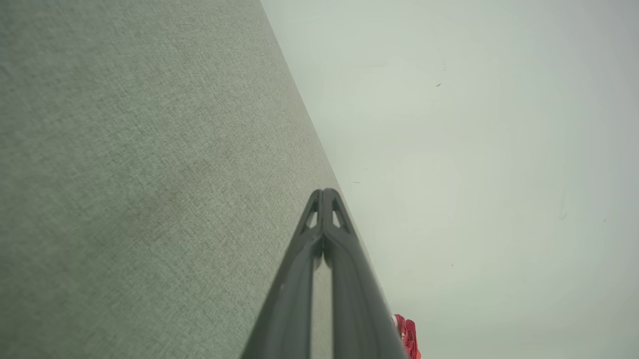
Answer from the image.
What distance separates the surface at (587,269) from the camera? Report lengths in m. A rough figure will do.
Somewhere near 0.65 meters.
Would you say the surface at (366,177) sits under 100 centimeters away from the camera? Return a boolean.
true
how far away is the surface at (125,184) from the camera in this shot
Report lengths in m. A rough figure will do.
About 0.13 meters.
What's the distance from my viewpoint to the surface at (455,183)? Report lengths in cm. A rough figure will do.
Somewhere near 63 centimeters.
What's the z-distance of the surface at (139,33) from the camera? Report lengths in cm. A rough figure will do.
Close to 15 centimeters.
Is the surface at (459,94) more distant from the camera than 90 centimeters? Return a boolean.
false
